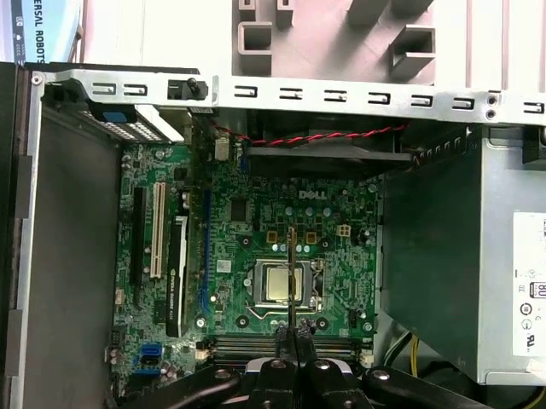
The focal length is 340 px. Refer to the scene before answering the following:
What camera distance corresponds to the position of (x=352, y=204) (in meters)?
0.323

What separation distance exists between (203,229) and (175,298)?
6.8 centimetres

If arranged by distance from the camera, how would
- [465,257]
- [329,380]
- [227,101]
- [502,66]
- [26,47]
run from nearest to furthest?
[329,380], [227,101], [465,257], [26,47], [502,66]

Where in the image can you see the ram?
(292, 263)

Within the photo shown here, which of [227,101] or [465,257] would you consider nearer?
[227,101]

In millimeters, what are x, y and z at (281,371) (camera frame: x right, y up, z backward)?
(3, -52, -107)

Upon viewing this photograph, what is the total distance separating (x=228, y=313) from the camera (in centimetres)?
31.3

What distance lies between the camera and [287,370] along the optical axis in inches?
4.27

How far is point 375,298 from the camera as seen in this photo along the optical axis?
12.95 inches

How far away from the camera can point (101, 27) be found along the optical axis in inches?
13.05

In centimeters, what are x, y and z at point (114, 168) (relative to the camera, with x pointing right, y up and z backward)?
(-14.5, 3.7, -30.8)

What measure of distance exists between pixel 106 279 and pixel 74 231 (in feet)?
0.227

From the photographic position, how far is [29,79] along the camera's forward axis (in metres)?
0.165

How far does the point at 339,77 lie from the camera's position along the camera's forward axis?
1.099 ft

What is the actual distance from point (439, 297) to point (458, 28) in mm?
287

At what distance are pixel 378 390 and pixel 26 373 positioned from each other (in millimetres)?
209

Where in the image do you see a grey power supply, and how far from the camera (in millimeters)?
(461, 256), 198 millimeters

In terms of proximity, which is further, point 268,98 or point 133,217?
point 133,217

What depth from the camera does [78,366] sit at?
0.838ft
